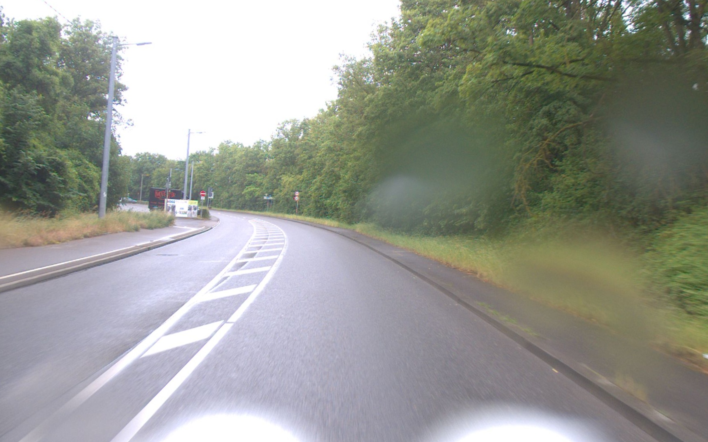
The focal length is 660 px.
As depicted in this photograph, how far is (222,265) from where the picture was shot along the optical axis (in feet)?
60.3

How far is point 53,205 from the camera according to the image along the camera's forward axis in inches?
1161

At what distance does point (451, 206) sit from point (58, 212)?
17954mm

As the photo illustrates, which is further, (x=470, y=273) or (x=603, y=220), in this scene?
(x=603, y=220)

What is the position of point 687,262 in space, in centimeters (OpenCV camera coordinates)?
(517, 62, 1011)

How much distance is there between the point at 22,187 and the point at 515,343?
2605 cm

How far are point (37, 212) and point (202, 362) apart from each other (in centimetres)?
2519

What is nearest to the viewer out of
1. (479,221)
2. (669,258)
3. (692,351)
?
(692,351)

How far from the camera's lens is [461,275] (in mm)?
15659

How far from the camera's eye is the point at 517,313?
9670mm

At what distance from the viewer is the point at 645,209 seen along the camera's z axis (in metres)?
15.4

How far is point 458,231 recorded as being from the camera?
33101mm

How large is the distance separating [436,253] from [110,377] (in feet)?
52.6

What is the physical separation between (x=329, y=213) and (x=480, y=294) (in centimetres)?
6205

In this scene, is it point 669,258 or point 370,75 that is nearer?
point 669,258

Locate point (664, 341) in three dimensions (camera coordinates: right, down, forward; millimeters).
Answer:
(3474, 1286, 7315)

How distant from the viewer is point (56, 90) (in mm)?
38006

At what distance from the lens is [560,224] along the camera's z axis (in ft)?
64.2

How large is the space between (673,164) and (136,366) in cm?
1264

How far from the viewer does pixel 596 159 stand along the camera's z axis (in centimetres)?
1734

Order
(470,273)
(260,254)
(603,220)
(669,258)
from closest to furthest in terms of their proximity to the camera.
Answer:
(669,258), (470,273), (603,220), (260,254)

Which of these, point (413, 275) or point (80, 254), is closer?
point (413, 275)

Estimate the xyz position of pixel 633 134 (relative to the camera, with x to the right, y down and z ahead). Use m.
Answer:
(8.77, -2.58, 20.43)
